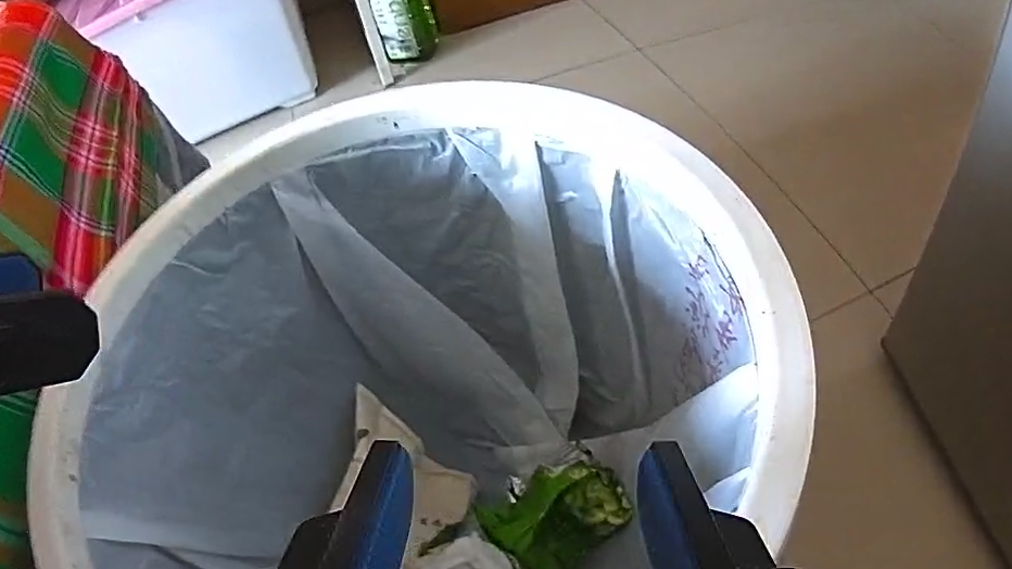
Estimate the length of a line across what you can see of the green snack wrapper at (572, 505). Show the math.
Physical size ≈ 6.1 cm
Opposite edges: (510, 557), (613, 472)
Size in the image = √((613 - 510)² + (557 - 472)²) = 134 px
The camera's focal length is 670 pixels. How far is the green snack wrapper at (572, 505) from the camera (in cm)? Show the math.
Depth = focal length · physical size / size in the image = 670 · 6.1 / 134 = 30.5 cm
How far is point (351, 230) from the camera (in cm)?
27.9
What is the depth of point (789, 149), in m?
0.898
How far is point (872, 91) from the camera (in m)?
0.963
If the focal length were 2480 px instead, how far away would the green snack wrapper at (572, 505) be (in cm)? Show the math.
Depth = focal length · physical size / size in the image = 2480 · 6.1 / 134 = 112.9 cm
